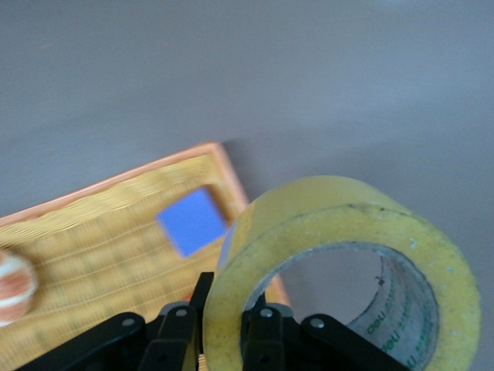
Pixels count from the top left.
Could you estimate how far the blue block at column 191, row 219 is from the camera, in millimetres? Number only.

345

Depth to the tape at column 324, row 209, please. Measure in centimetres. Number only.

10.5

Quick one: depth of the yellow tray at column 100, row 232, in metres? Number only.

0.400

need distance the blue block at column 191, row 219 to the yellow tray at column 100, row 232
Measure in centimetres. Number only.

14.6

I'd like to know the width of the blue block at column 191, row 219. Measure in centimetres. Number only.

6.7

